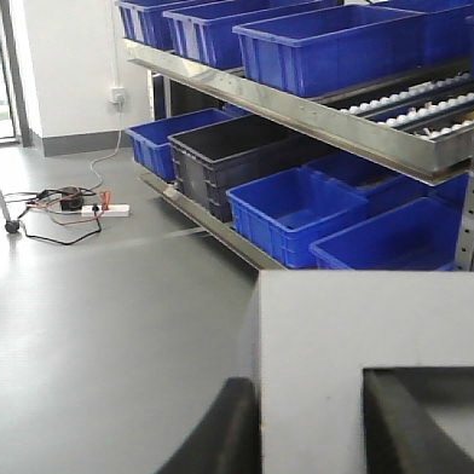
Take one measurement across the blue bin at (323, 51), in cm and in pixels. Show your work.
Physical size ~ 53.2 cm
Opposite edges: (244, 67), (421, 32)
Size in pixels = sqrt((421 - 244)**2 + (67 - 32)**2) = 180 px
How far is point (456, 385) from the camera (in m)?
0.134
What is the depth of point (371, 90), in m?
1.677
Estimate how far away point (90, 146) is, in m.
3.583
